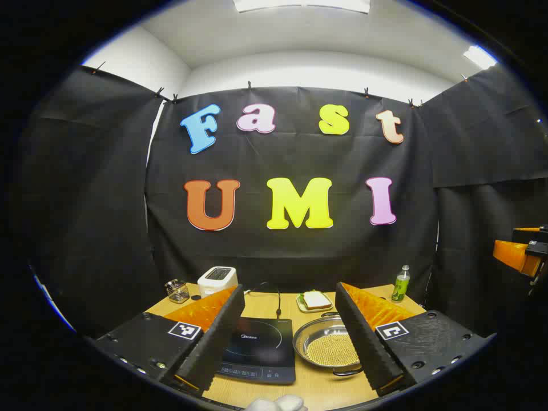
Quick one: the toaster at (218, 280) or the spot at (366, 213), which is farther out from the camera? The spot at (366, 213) is further.
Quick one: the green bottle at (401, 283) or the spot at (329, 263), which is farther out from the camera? The spot at (329, 263) is further.
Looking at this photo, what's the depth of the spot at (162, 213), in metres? It's roughly 0.836 metres from the lens.
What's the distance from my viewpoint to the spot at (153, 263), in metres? Its depth is about 0.783 metres.
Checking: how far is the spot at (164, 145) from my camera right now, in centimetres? 87.2 centimetres or so.
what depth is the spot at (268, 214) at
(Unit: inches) Depth: 33.9 inches.
